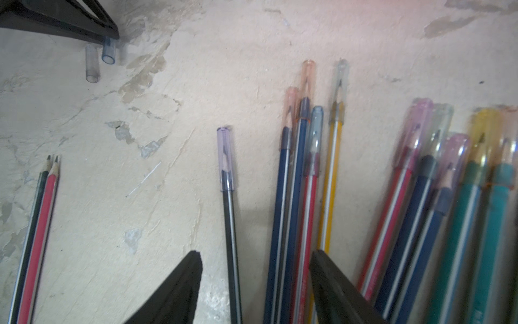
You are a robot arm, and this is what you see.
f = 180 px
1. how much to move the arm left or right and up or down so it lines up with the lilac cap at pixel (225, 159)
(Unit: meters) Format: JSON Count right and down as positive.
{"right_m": -0.024, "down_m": -0.025}
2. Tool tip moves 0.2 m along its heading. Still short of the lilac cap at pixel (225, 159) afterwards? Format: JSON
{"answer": false}
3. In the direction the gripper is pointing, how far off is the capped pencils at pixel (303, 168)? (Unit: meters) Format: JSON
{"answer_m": 0.048}
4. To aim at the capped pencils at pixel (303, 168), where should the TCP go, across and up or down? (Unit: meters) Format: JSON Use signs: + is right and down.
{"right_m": 0.032, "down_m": -0.027}
